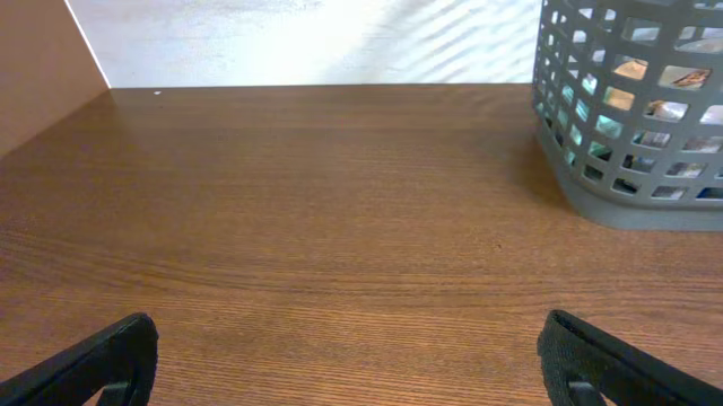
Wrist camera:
Compared with the jaws, the basket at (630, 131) is off to the right.
Along where the gripper points, the separation between its tips and the basket is 18 cm.
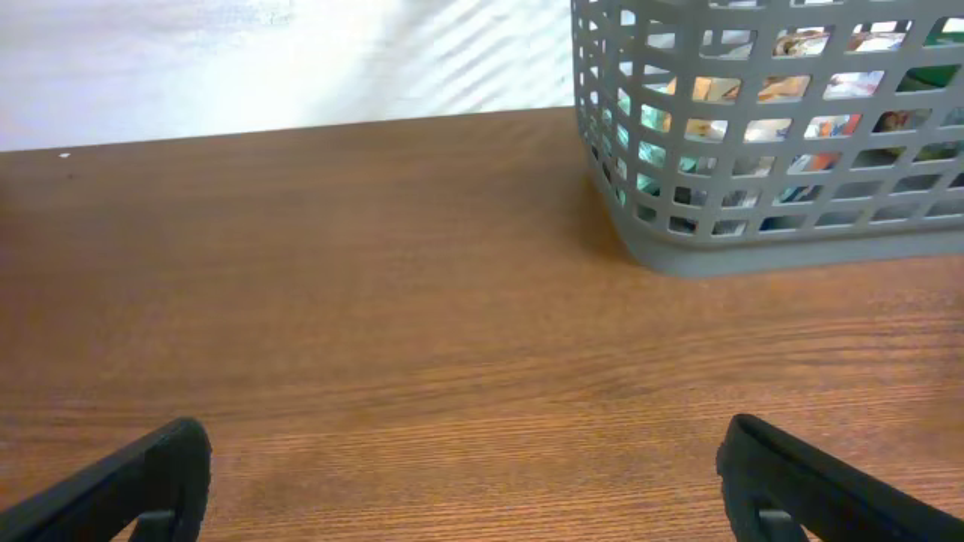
Compared with the jaws, the basket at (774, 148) is off to the right.
Along where the gripper points, the separation between its tips and the basket is 20 cm.
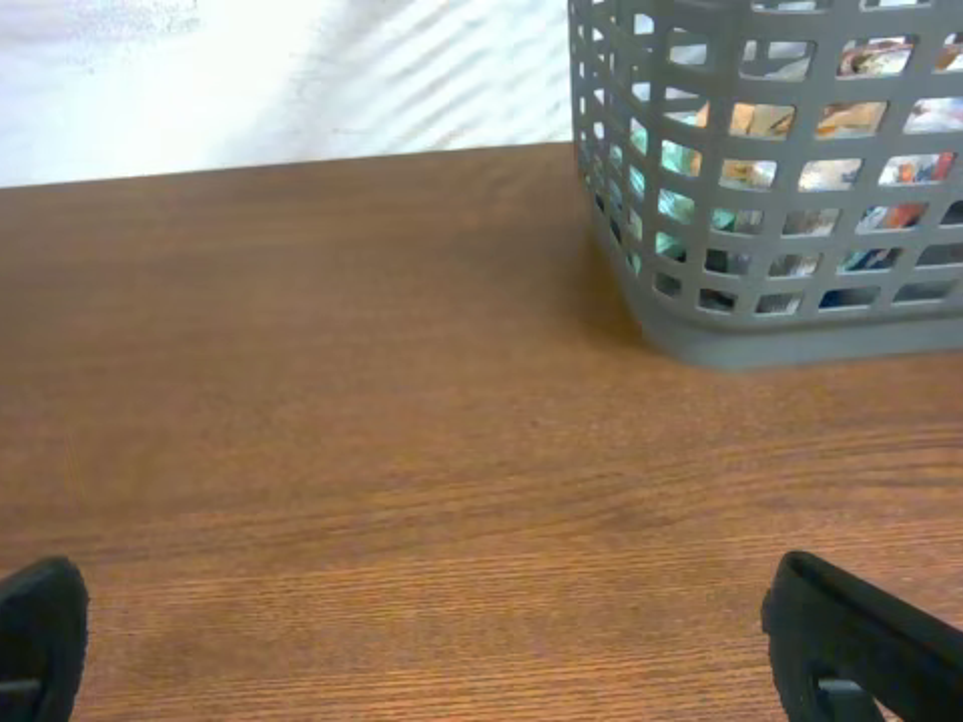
Compared with the jaws, the basket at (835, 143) is off to the right.
Along where the gripper points, the separation between its tips and the basket is 19 cm.
